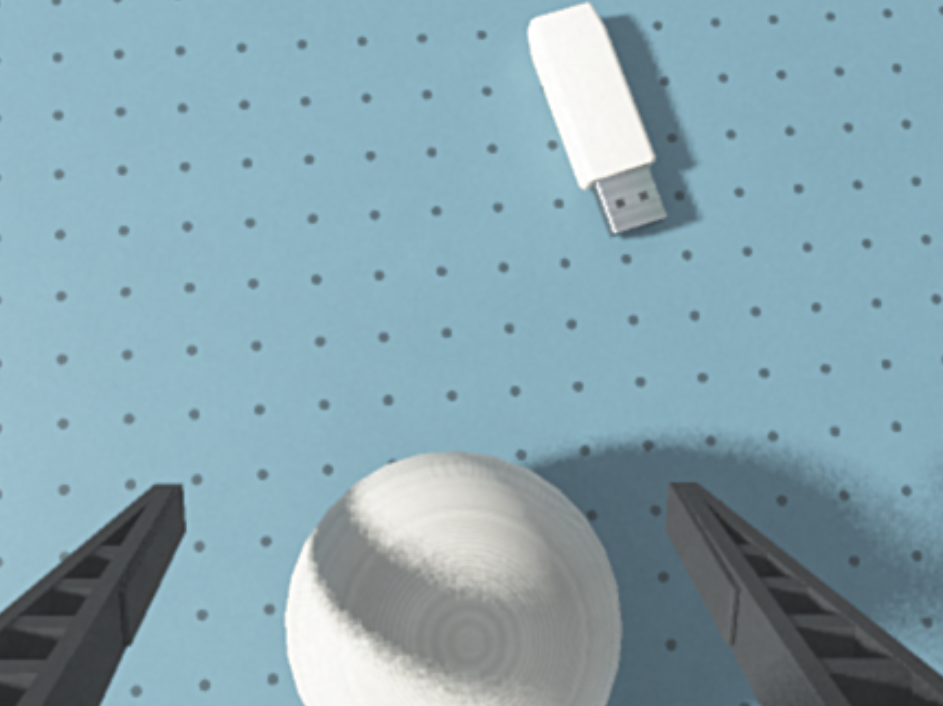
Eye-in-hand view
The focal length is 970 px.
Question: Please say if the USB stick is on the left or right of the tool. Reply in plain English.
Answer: The side of the gripper that the USB stick is on is the right.

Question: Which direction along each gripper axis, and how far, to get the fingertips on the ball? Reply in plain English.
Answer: For the tool tip to get to the ball, move it 0.4 cm right, 0.8 cm down and 1.4 cm back.

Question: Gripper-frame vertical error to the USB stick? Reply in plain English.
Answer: In the end effector frame, the vertical misalignment between the approach axis and the USB stick is 5.6 cm up.

